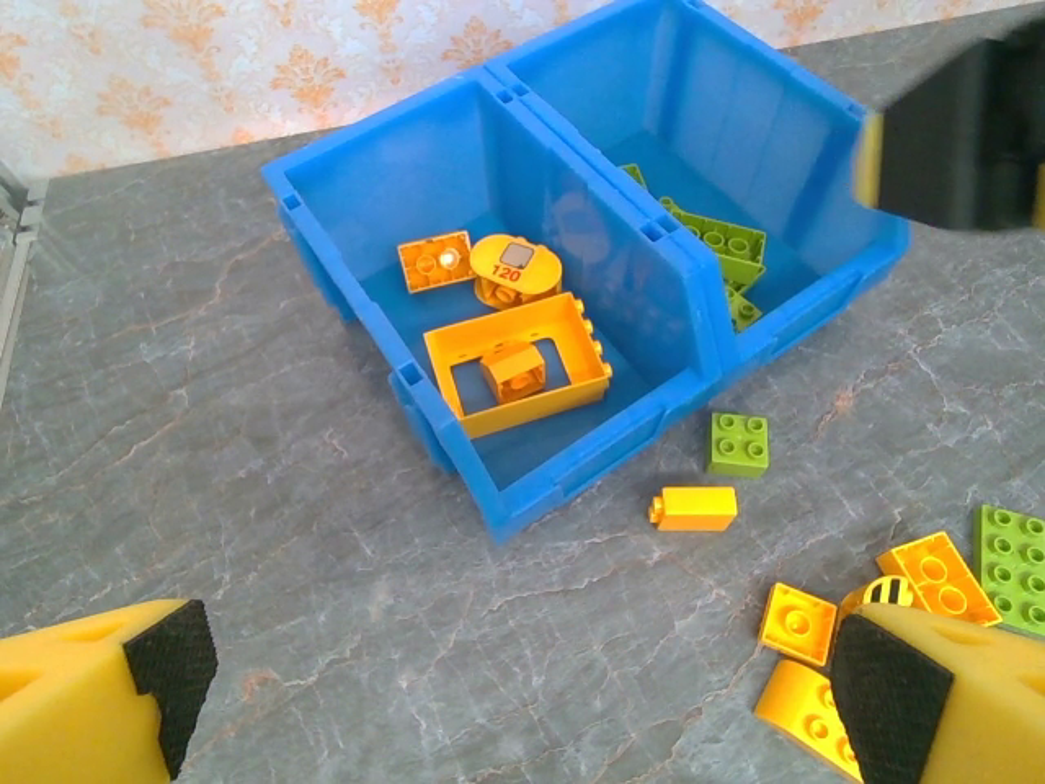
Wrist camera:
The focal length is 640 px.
Query: will need to grip the square orange brick at (433, 263), how wide is it
Answer in mm. A rough figure will do.
Result: 46 mm
Query: How far from the camera would you say the square orange brick at (433, 263) is? Answer in mm. A rough figure will do.
Result: 438 mm
Query: How long is the small orange block, measured along its longest visible side? Answer in mm. A rough figure will do.
Result: 46 mm
Query: Can I get the width of the small green square brick at (738, 443)? Answer in mm. A rough figure will do.
Result: 34 mm
Query: Tell me how far it is between the small green square brick at (738, 443) and the small orange brick at (515, 373). Answer in mm. A rough figure will do.
Result: 136 mm
